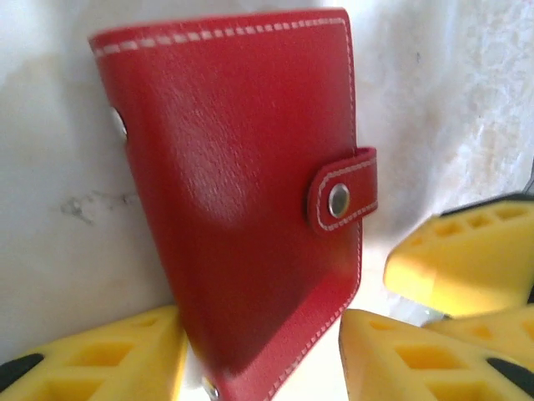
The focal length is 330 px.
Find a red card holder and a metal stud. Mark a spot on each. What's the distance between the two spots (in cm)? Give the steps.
Red card holder: pixel (234, 106), depth ≈ 7.1 cm
Metal stud: pixel (340, 195), depth ≈ 9.9 cm
Offset across the image ≈ 3.5 cm
Depth offset = 9.9 - 7.1 = 2.8 cm
Total distance = √(offset across the image² + depth offset²) = √(3.5² + 2.8²) = 4.5 cm
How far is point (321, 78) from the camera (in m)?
0.089
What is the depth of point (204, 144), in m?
0.068
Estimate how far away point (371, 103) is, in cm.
13.5
